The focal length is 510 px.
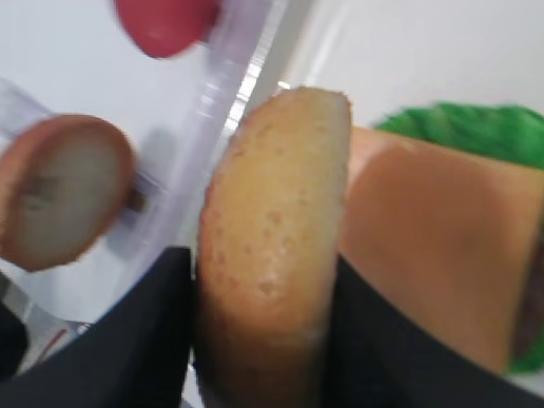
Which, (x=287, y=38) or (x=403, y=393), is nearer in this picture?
(x=403, y=393)

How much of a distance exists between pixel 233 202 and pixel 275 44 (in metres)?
0.200

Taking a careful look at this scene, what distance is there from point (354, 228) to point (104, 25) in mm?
225

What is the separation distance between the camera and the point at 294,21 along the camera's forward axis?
0.273 m

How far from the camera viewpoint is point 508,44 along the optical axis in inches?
9.71

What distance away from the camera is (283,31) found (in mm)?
271

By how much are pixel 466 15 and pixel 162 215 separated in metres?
0.206

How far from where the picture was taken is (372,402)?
70 millimetres

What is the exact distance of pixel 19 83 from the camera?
14.36 inches

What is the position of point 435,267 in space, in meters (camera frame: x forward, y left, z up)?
(0.209, -0.065, -0.025)

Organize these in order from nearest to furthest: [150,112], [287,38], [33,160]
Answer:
[33,160], [287,38], [150,112]

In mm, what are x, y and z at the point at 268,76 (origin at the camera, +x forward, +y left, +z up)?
(281, 2, 71)

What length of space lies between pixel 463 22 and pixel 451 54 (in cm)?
1.6

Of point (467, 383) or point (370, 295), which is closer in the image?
point (467, 383)

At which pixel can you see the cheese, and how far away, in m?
(438,255), 0.209 m

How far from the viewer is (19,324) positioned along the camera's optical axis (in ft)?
1.254

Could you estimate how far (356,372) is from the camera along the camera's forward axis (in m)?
0.079

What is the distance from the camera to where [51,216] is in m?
0.271
